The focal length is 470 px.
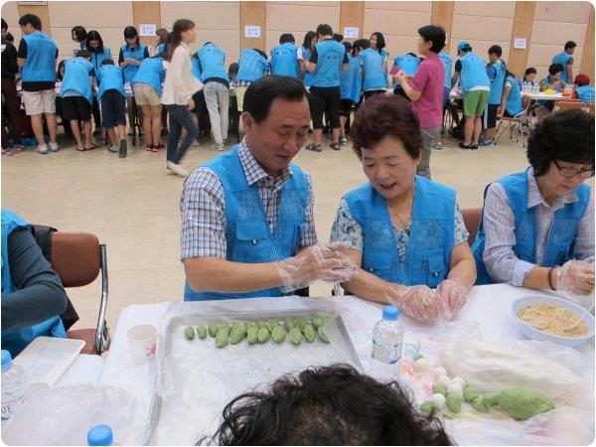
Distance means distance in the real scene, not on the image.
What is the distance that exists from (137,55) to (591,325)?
6.93 meters

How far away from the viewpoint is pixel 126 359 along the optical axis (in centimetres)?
128

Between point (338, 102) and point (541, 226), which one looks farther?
point (338, 102)

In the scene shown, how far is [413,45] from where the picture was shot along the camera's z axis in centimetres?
1007

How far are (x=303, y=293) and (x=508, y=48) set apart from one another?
10.6 m

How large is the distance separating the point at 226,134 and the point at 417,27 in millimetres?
5631

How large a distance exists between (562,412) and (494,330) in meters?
0.40

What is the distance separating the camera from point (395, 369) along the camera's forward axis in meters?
1.21

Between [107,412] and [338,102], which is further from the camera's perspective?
[338,102]

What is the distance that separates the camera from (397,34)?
32.6 ft

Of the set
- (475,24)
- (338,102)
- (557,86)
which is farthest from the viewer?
(475,24)

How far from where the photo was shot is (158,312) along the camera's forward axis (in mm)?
1478

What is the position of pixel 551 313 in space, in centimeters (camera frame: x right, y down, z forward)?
(79, 28, 147)

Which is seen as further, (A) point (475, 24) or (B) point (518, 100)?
(A) point (475, 24)

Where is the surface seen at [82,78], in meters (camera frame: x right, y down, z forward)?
(-2.59, -1.74, 5.68)

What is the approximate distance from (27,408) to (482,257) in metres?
1.61

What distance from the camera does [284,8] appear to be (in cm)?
942

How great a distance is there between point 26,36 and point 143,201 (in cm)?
288

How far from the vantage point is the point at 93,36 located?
645 centimetres

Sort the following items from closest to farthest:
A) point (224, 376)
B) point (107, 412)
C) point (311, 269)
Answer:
point (107, 412) → point (224, 376) → point (311, 269)

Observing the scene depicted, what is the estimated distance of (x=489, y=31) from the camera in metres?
10.2

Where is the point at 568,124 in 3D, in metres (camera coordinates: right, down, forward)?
(0.92, -0.34, 1.61)

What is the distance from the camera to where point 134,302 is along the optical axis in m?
2.81
